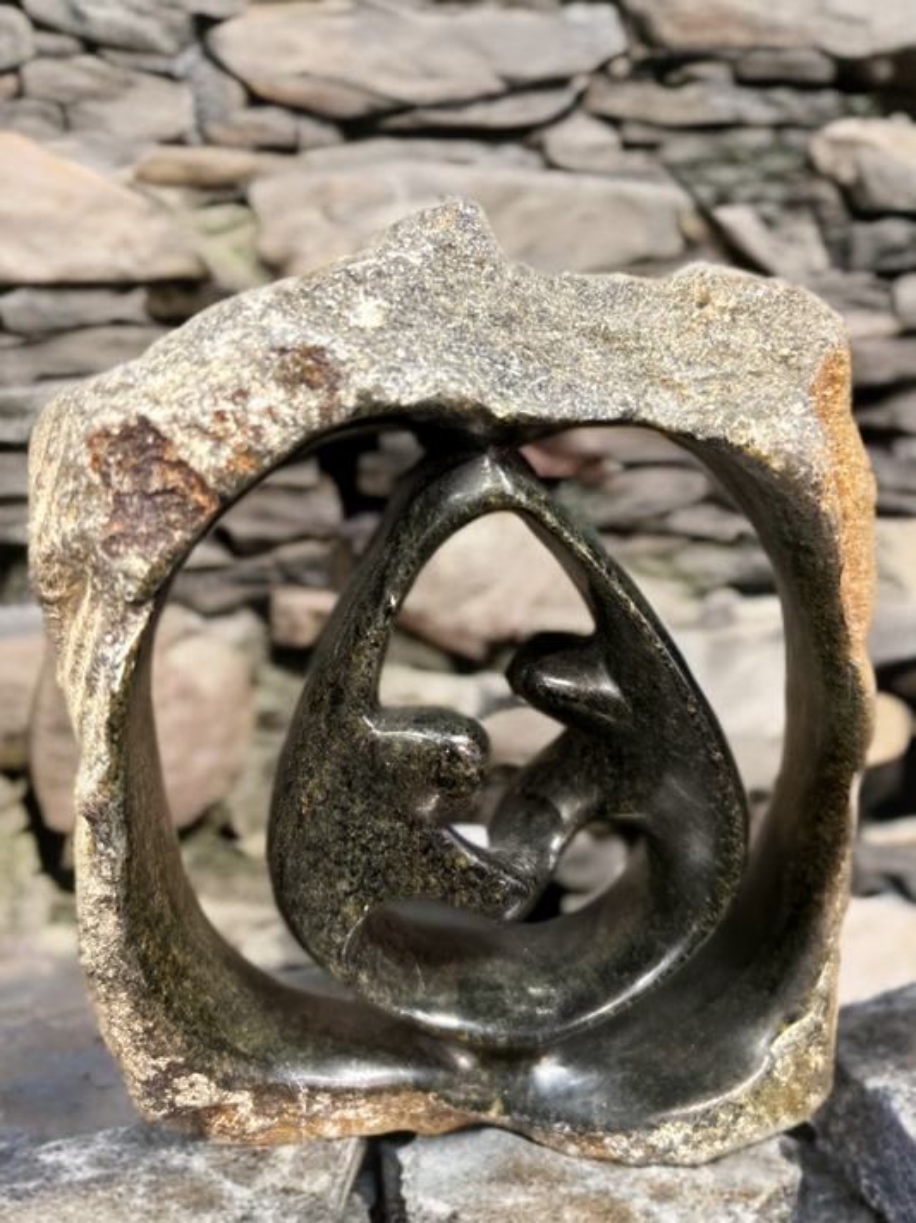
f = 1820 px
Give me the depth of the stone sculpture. 63.1 cm
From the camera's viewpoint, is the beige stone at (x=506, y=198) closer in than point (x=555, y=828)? no
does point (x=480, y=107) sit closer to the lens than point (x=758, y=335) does no
